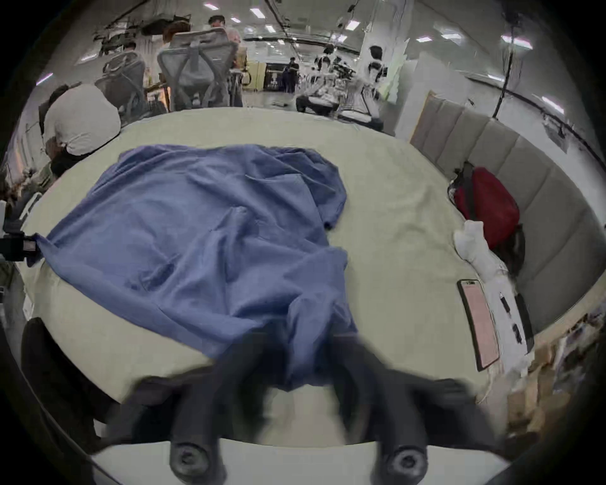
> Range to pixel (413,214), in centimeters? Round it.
~33cm
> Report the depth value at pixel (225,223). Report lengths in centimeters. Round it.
~20cm
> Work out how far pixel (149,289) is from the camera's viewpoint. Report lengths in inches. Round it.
~6in
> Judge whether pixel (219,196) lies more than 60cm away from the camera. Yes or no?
No
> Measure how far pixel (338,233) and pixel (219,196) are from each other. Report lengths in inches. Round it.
~7in
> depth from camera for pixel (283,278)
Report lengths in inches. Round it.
~7in
